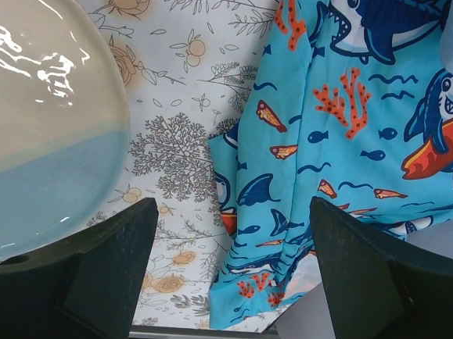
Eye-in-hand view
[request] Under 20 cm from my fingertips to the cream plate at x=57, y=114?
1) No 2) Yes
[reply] 2)
